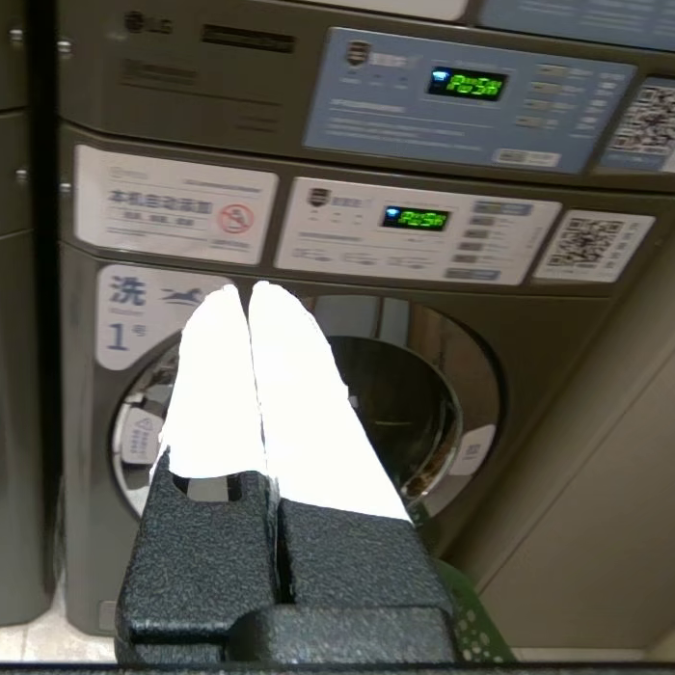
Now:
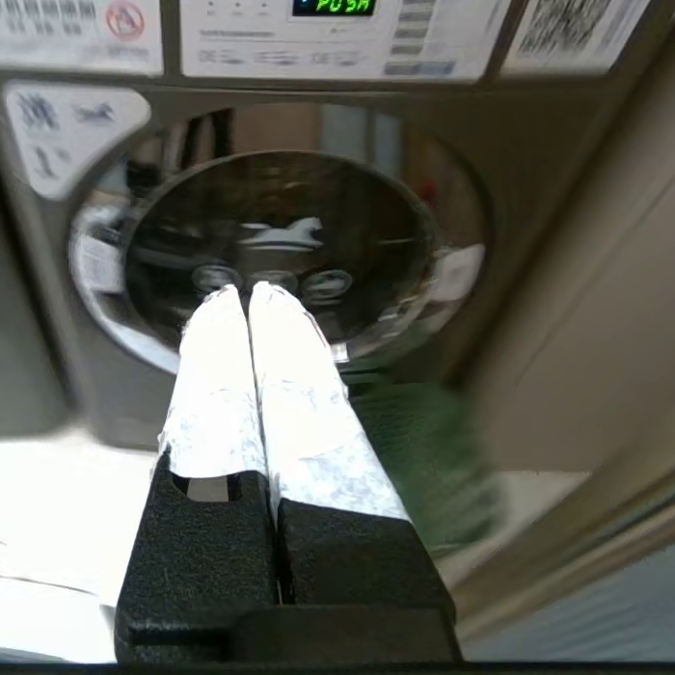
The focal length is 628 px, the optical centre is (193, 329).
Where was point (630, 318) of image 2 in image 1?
[613, 493]
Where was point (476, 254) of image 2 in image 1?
[489, 433]
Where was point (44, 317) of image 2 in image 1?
[49, 491]
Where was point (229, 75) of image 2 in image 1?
[315, 270]
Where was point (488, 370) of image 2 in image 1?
[483, 545]
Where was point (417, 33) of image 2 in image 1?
[475, 246]
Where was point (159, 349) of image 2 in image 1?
hidden
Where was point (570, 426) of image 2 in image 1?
[552, 601]
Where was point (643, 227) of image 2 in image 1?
[630, 412]
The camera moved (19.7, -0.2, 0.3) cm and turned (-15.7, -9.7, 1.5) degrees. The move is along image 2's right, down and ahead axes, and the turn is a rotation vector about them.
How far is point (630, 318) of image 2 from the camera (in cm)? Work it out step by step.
In image 1: (613, 493)
Lens distortion: small
With the camera's turn undone = (613, 493) rotated by (15.7, 9.7, -1.5) degrees = (772, 314)
Shift in x = 772 − 630 = 142 px
Pixels from centre = 772 − 193 = 579 px
Depth = (focal length × move right − pixels from centre × move ahead) ÷ shift = (628 × 19.7 − 579 × 0.3) ÷ 142 = (12371.6 − 173.7) ÷ 142 = 12197.9 ÷ 142 = 85.9 cm
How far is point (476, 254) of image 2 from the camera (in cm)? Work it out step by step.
In image 1: (489, 433)
Lens distortion: small
With the camera's turn undone = (489, 433) rotated by (15.7, 9.7, -1.5) degrees = (630, 251)
Shift in x = 630 − 476 = 154 px
Pixels from centre = 630 − 193 = 437 px
Depth = (focal length × move right − pixels from centre × move ahead) ÷ shift = (628 × 19.7 − 437 × 0.3) ÷ 154 = (12371.6 − 131.1) ÷ 154 = 12240.5 ÷ 154 = 79.5 cm
